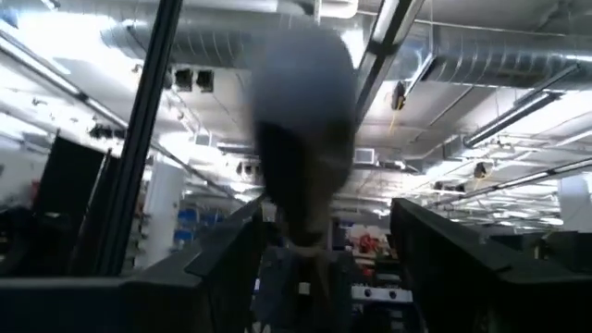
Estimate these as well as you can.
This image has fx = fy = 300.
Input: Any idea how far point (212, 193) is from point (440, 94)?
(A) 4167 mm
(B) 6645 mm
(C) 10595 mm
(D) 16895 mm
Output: A
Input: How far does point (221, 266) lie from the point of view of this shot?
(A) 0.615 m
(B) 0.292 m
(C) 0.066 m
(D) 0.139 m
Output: C
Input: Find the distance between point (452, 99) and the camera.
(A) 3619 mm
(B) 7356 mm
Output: A
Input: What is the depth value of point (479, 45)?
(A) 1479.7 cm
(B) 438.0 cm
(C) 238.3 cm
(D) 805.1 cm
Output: C
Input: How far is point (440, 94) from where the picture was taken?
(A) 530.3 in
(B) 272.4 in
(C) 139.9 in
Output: C
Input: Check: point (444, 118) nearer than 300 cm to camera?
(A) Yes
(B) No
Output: B
